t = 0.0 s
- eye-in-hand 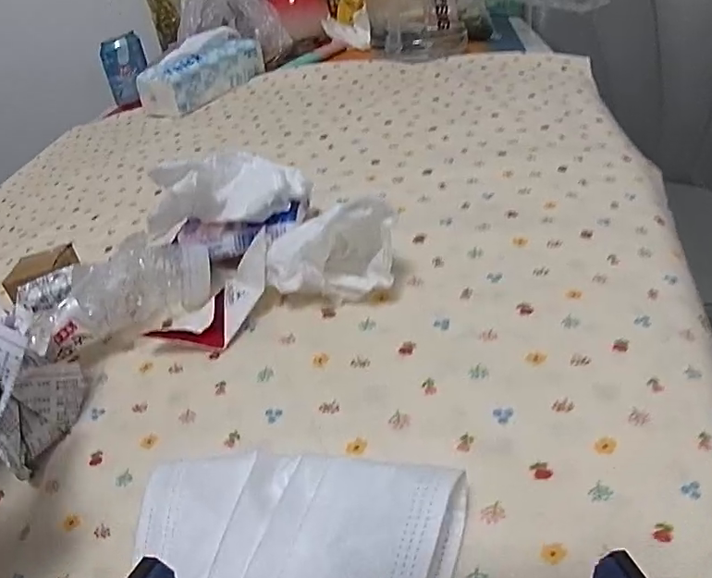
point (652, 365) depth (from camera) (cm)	20.9
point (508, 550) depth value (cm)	15.6
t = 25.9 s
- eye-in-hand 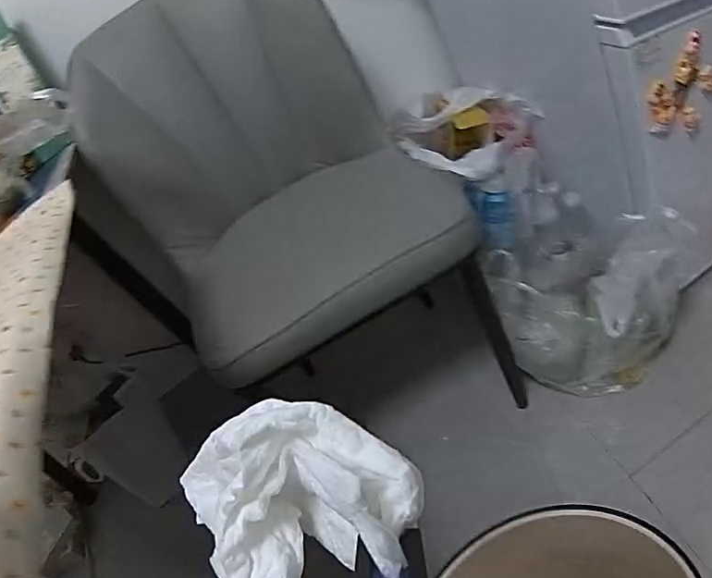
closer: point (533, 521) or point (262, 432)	point (262, 432)
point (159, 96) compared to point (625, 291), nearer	point (625, 291)
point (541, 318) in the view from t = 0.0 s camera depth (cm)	24.2
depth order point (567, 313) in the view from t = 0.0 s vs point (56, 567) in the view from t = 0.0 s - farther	point (567, 313) in the view from t = 0.0 s
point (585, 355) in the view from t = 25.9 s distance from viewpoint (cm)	90.6
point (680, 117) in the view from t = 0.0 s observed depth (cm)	90.9
